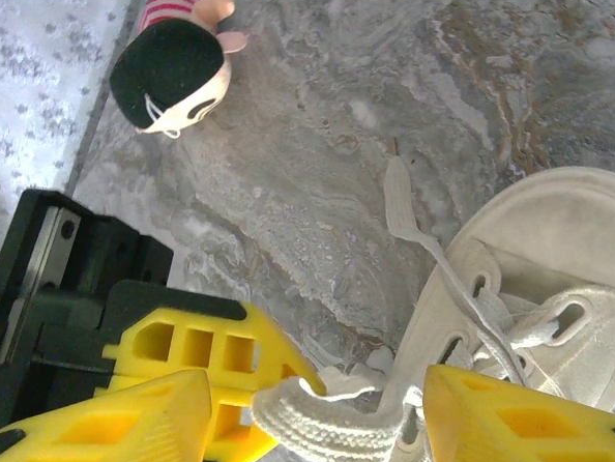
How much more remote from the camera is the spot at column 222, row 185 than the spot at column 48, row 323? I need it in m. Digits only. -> 0.275
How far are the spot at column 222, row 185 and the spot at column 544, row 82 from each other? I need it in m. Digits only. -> 0.273
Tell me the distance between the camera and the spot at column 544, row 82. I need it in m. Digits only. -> 0.233
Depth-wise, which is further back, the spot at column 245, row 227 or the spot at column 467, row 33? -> spot at column 245, row 227
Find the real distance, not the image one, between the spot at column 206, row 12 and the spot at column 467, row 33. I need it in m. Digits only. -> 0.249
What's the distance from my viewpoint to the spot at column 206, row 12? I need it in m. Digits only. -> 0.389
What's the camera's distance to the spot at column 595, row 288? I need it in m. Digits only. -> 0.156
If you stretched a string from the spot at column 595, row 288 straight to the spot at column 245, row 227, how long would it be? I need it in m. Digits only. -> 0.264
